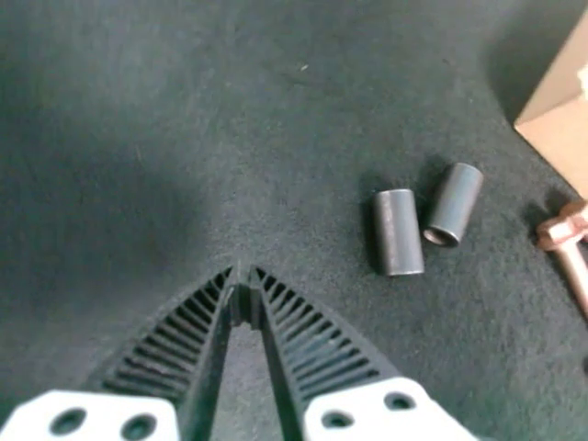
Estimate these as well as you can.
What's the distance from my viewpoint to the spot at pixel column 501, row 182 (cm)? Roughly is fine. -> 20cm or so.
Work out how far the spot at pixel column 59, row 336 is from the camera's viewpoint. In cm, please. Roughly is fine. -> Somewhere near 15cm.
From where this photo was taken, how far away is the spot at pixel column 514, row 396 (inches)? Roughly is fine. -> 7in.
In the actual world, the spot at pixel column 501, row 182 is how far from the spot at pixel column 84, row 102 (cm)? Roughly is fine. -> Somewhere around 19cm.
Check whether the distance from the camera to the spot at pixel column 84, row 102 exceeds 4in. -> yes
